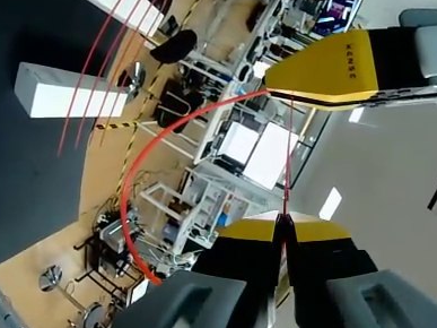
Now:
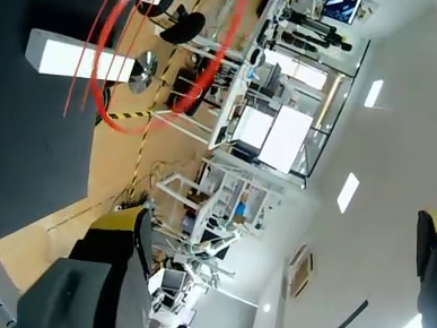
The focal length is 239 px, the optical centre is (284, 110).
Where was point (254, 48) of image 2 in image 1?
[243, 64]
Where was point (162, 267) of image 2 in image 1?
[146, 278]
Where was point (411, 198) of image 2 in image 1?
[395, 218]
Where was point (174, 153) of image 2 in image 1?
[158, 163]
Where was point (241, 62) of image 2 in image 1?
[229, 79]
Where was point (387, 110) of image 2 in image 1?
[372, 127]
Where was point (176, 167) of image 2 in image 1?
[160, 177]
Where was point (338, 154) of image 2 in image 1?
[321, 168]
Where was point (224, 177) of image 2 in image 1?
[206, 187]
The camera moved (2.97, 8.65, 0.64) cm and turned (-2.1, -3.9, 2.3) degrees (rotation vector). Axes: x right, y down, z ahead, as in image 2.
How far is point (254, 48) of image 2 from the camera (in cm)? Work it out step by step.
Same point in image 1: (243, 64)
Lens distortion: small
With the camera's turn undone = (243, 64) rotated by (2.1, 3.9, -2.3) degrees = (257, 57)
Disparity in y = 57 − 48 = 9 px, too small to triangulate
Estimated depth ≈ 197.6 cm
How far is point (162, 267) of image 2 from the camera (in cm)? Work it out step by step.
Same point in image 1: (146, 278)
Lens distortion: too large to triangulate
Estimated depth ≈ 169.4 cm
